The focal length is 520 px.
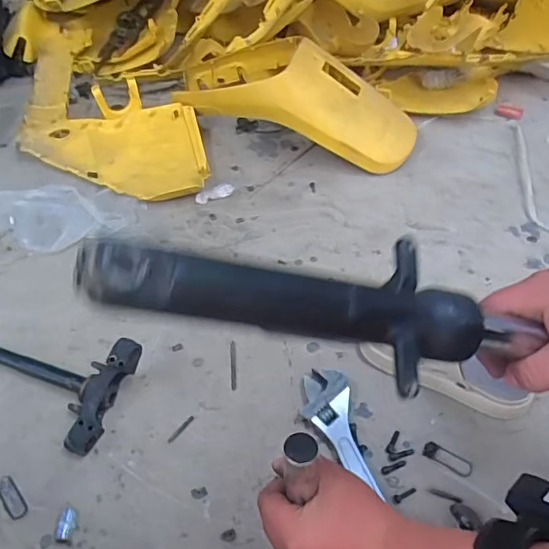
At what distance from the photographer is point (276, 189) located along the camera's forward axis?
1155 mm

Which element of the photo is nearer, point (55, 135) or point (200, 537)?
point (200, 537)

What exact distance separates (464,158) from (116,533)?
104.6 cm

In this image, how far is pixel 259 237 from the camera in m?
1.05

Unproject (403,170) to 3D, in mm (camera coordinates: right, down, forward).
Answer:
(296, -238, 1185)

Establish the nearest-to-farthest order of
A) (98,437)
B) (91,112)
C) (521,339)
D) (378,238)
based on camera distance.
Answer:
(521,339) → (98,437) → (378,238) → (91,112)

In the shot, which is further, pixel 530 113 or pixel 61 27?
pixel 61 27

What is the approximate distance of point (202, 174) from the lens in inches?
43.74

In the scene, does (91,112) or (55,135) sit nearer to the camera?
(55,135)

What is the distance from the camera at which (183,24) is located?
5.301 ft

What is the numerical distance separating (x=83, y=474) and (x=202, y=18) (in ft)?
4.03

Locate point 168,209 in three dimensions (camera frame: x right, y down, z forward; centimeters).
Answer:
(-22.4, -13.7, 111.0)

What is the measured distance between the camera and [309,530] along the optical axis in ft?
1.28

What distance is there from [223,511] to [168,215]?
619 millimetres

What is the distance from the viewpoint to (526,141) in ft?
4.12

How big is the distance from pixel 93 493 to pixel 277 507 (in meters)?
0.42

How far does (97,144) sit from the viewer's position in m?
1.26

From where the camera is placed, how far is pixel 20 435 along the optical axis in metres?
0.77

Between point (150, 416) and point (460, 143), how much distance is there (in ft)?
3.14

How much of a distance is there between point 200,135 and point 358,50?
61.1cm

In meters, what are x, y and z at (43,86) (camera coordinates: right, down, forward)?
(-0.615, -0.500, 1.429)

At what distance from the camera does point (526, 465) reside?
71.4cm

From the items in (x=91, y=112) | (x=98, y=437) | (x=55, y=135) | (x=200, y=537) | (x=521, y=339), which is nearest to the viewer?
(x=521, y=339)
